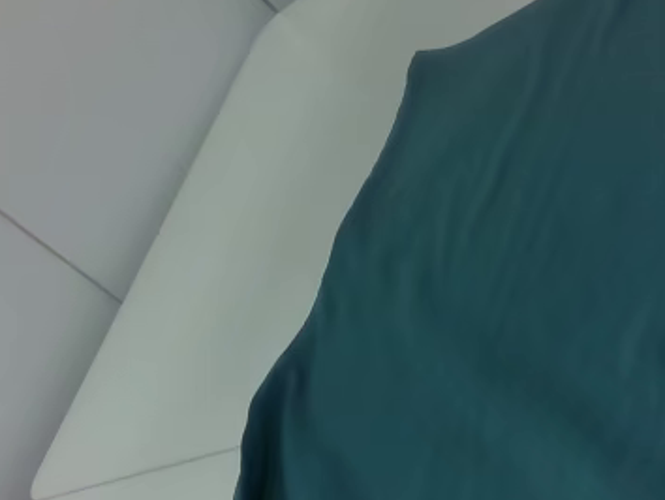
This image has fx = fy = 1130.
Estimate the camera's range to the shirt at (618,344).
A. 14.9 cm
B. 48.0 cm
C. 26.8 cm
B. 48.0 cm
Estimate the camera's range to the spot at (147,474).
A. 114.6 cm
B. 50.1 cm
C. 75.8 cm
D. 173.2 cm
C. 75.8 cm
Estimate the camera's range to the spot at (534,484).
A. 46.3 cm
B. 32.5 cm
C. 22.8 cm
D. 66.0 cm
A. 46.3 cm
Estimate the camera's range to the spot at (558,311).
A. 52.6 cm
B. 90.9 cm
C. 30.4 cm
A. 52.6 cm
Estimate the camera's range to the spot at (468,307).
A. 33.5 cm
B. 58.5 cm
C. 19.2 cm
B. 58.5 cm
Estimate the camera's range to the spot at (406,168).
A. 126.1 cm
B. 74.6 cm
B. 74.6 cm
